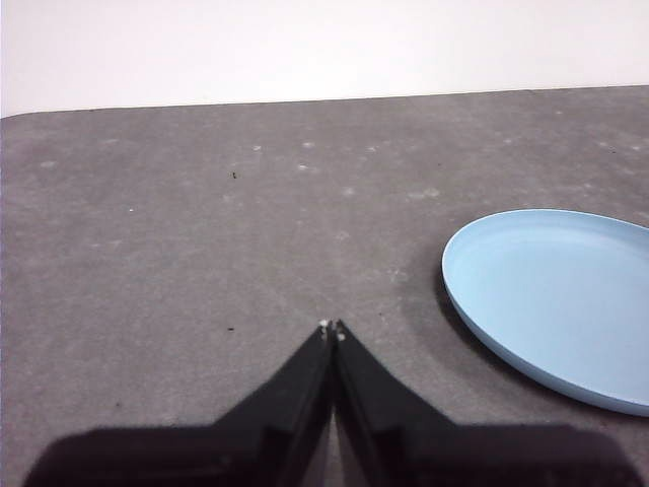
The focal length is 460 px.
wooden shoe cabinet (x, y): can't see any wooden shoe cabinet
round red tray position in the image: not in frame
